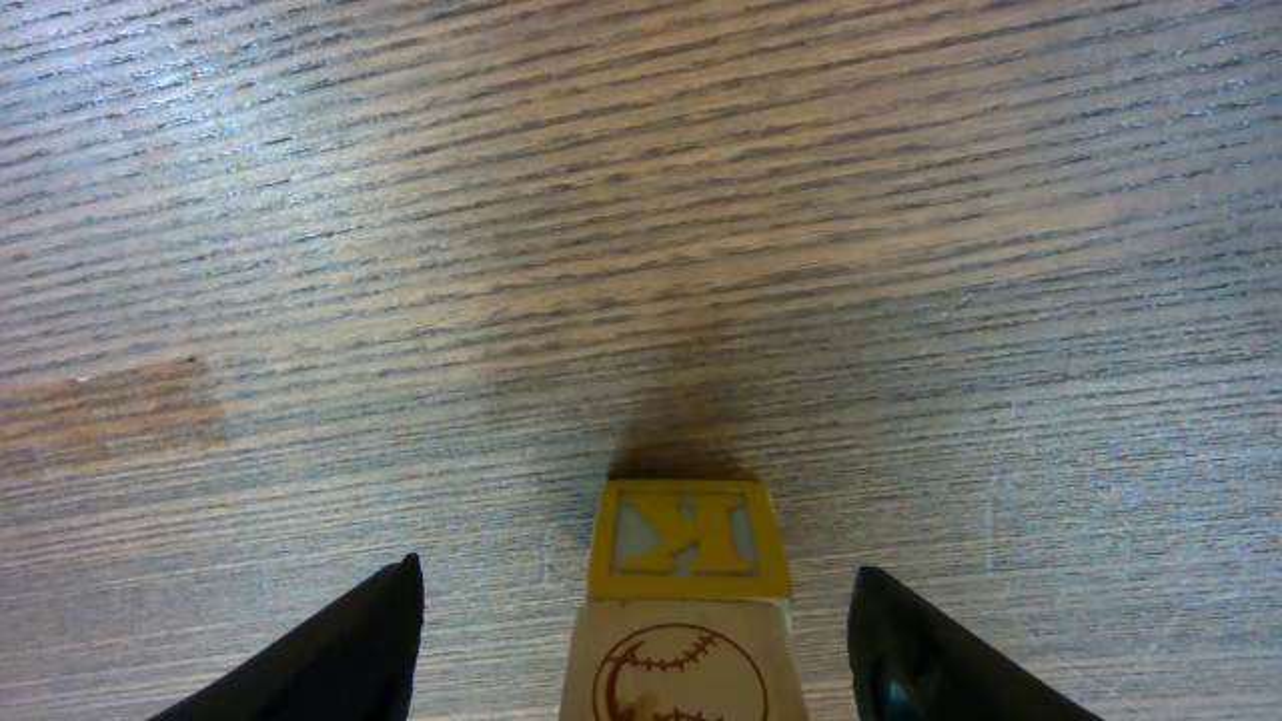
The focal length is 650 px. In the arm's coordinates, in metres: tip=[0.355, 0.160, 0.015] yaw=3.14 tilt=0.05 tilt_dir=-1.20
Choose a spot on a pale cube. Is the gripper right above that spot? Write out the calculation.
Pale cube: at (688, 599)
Where the gripper would land: (633, 597)
Error right in the picture ~ 0.007 m
Error up in the picture ~ 0.005 m
Picture right, in the arm's axes = (cos(yaw), sin(yaw)) = (cos(3.14), sin(3.14)) = (-1.000, 0.002)
Picture up, in the arm's axes = (-sin(yaw), cos(yaw)) = (-0.002, -1.000)
Move = error right * picture right + error up * picture up = 0.007 * (-1.000, 0.002) + 0.005 * (-0.002, -1.000) = (-0.007, -0.005) m
Target = tip + move = (0.355, 0.160) + (-0.007, -0.005) = (0.348, 0.155) m
Length of the move = sqrt((-0.007)**2 + (-0.005)**2) = 0.009 m
Lined up (within 0.02 m)? 0.009 < 0.02, so yes
